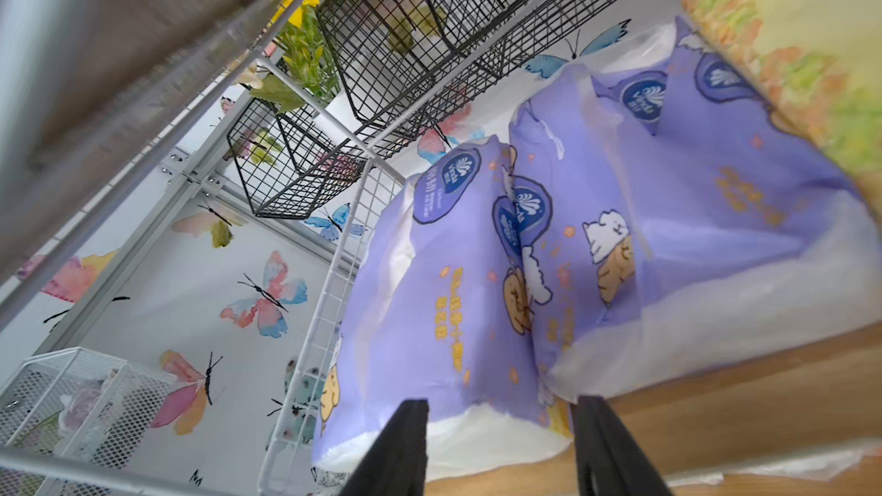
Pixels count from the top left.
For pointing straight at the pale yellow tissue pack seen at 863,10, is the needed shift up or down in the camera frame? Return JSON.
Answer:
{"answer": "up"}
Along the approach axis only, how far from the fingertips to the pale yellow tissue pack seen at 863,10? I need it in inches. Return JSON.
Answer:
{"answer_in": 1.7}
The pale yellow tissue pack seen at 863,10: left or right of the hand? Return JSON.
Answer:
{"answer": "right"}
